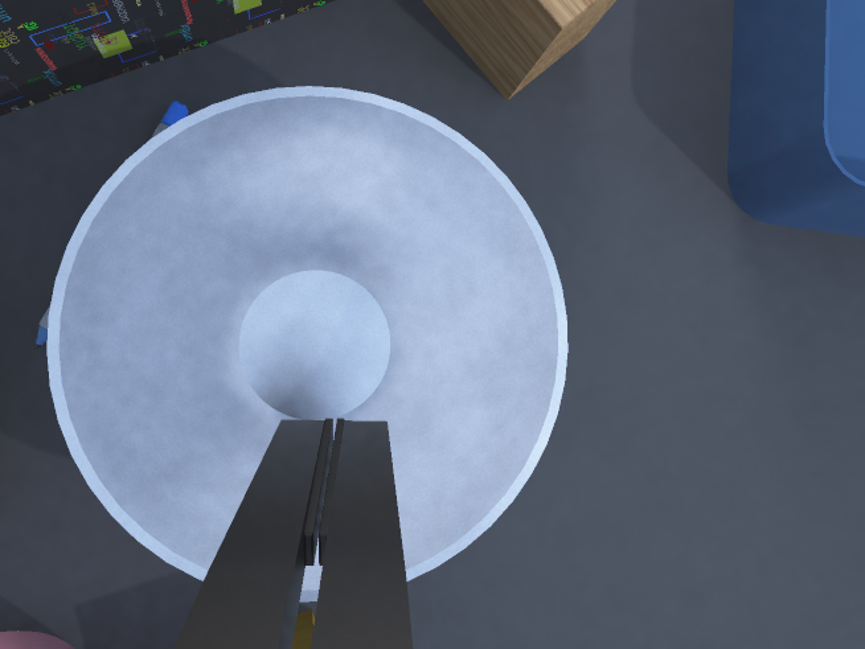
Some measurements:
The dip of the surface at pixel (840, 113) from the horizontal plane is 0°.
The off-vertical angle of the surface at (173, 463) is 33°.
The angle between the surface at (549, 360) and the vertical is 21°.
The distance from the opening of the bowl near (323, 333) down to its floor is 7.1 centimeters.
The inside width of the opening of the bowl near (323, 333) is 15.6 centimeters.
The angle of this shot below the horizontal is 79°.
